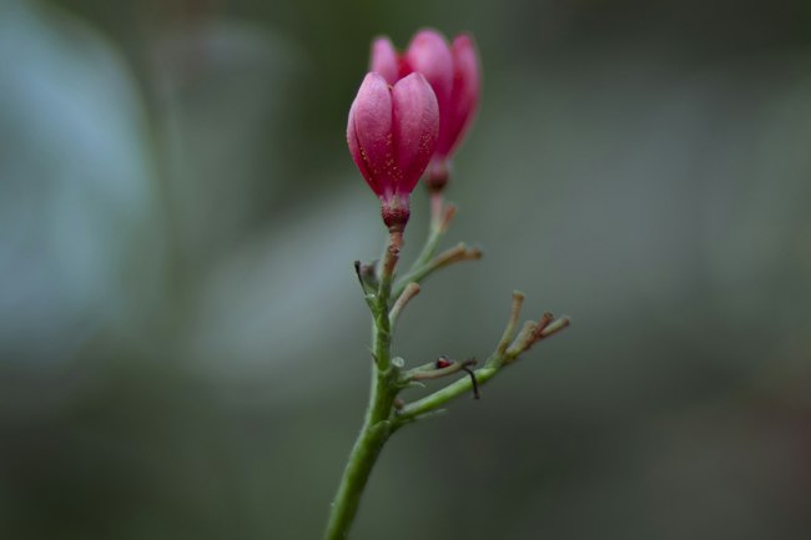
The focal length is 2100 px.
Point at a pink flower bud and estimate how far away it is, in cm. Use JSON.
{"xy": [444, 84], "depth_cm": 26.2}
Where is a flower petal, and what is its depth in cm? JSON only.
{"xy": [412, 127], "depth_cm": 24.8}
